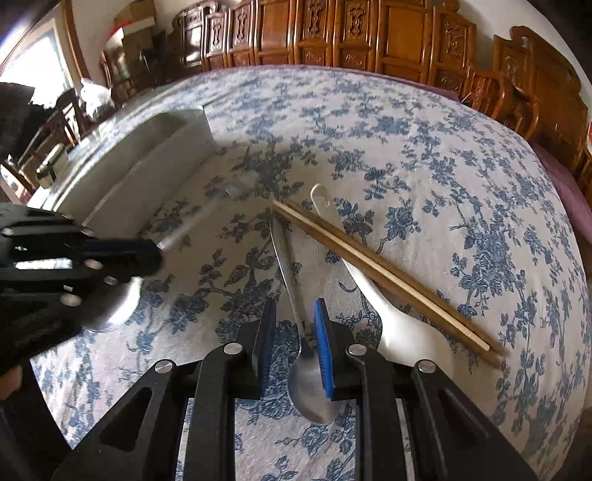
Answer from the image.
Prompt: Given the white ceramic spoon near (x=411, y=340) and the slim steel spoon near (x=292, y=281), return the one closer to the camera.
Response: white ceramic spoon

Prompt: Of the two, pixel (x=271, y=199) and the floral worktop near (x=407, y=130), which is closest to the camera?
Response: pixel (x=271, y=199)

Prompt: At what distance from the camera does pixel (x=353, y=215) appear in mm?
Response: 173

